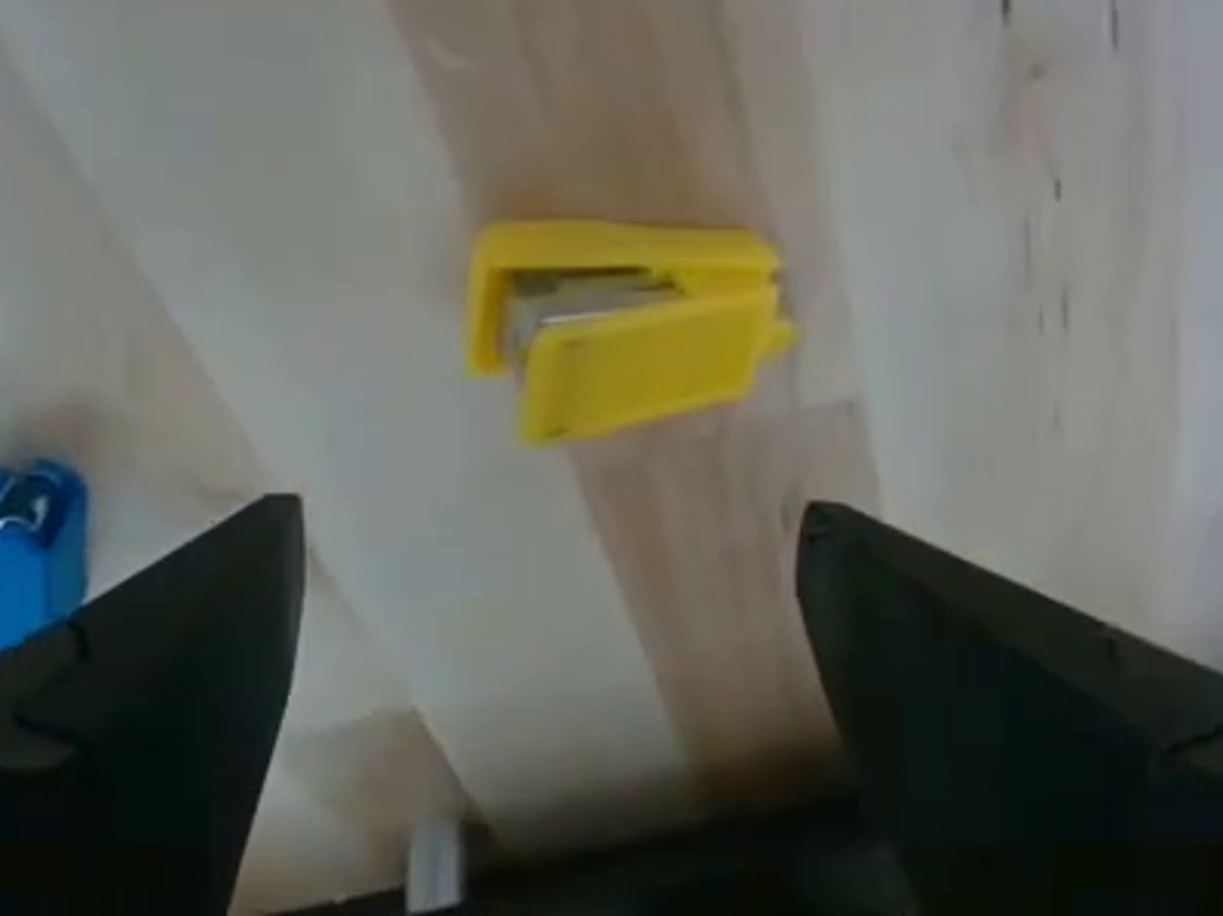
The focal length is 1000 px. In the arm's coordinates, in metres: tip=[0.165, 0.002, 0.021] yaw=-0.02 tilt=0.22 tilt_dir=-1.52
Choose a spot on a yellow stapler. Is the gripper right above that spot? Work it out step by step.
Yellow stapler: pixel (626, 332)
Going straight down, the gripper lands at: (551, 466)
Gap right in the image: about 0.008 m
Gap up in the image: about 0.017 m
Image right, in the arm's axes = (cos(yaw), sin(yaw)) = (cos(-0.02), sin(-0.02)) = (1.000, -0.020)
Image up, in the arm's axes = (-sin(yaw), cos(yaw)) = (0.020, 1.000)
Move = gap right * image right + gap up * image up = 0.008 * (1.000, -0.020) + 0.017 * (0.020, 1.000) = (0.008, 0.017) m
New position = tip + move = (0.165, 0.002) + (0.008, 0.017) = (0.173, 0.019) m
Distance to move = sqrt(0.008^2 + 0.017^2) = 0.019 m
Lined up (within 0.02 m)? 0.019 < 0.02, so yes
